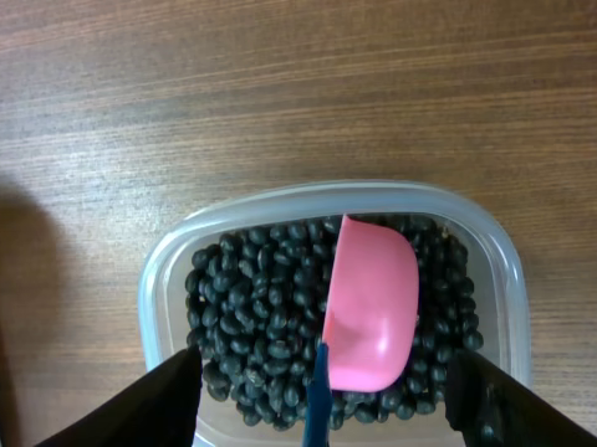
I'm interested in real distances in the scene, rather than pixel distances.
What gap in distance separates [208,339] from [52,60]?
0.204 metres

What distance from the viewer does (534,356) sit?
0.699 feet

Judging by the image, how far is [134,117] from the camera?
254mm

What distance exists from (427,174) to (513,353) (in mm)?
104

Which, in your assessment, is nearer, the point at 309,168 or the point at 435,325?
the point at 435,325

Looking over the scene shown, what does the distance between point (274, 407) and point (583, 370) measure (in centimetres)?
16.9

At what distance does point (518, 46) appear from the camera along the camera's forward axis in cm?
20.0

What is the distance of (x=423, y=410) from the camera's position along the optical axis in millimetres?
181

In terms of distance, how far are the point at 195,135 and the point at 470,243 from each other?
167 mm

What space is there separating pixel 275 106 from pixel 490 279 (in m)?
0.149

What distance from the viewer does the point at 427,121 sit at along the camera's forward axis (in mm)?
214

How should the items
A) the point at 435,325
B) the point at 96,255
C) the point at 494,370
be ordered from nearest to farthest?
the point at 494,370
the point at 435,325
the point at 96,255

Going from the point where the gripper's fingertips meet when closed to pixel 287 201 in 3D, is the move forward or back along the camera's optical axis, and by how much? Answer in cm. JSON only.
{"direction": "forward", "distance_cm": 7.0}

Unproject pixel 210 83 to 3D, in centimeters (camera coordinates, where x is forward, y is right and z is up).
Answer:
(24.1, -5.1, 8.2)

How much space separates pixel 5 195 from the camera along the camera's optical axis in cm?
28.1

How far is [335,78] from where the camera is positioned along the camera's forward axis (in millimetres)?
223

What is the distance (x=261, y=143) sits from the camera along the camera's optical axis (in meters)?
0.237

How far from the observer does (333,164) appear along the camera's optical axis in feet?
0.750

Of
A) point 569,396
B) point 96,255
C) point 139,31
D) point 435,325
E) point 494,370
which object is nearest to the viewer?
point 494,370

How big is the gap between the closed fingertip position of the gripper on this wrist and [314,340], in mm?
80

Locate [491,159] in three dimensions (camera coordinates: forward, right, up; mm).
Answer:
(208, 104, 34)

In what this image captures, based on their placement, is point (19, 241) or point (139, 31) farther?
point (19, 241)

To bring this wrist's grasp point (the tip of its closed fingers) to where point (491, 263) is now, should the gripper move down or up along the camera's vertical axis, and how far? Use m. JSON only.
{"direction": "up", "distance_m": 0.019}

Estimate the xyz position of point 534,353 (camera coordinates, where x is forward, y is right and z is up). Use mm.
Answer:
(213, 131, -72)

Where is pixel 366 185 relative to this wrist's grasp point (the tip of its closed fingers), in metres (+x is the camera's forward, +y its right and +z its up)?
(0.062, 0.019, 0.050)

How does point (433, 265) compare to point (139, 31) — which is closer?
point (433, 265)

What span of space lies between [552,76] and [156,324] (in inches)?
9.03
